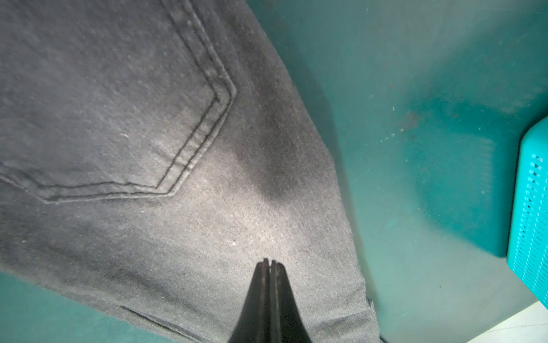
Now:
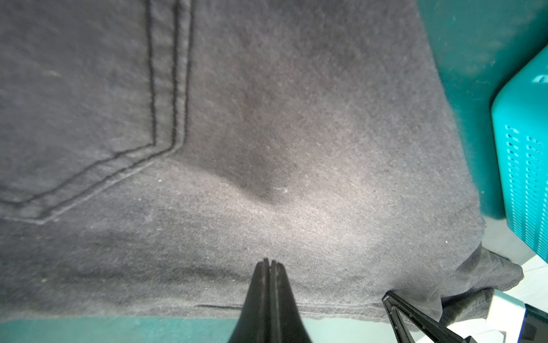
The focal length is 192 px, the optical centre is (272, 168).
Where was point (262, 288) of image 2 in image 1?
on the gripper
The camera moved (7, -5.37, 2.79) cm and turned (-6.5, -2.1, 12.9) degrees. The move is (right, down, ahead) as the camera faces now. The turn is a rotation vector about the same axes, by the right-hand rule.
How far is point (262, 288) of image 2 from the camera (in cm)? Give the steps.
Match in image 1: it moves with the camera, so can't triangulate
Depth by eye ≈ 7.7 cm
